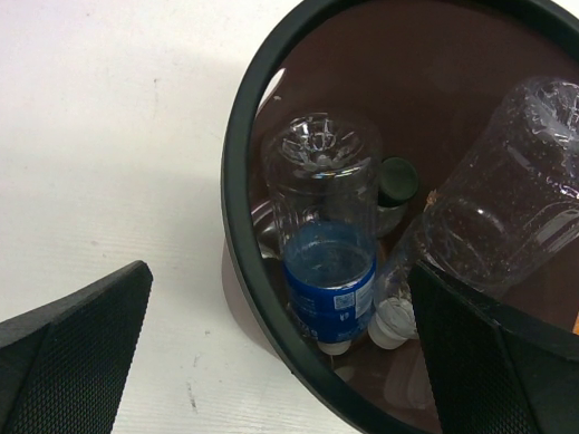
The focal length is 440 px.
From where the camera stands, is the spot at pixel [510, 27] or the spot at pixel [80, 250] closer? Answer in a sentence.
Of the spot at pixel [80, 250] and the spot at pixel [510, 27], the one nearer the lens is the spot at pixel [510, 27].
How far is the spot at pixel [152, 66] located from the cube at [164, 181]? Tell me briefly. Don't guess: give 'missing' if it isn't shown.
missing
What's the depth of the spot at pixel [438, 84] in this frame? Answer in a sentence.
Along the camera's viewing axis, the spot at pixel [438, 84] is 22.9 centimeters out.
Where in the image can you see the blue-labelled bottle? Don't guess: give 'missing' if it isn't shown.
[324, 272]
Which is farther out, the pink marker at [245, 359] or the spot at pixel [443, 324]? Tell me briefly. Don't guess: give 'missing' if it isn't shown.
missing
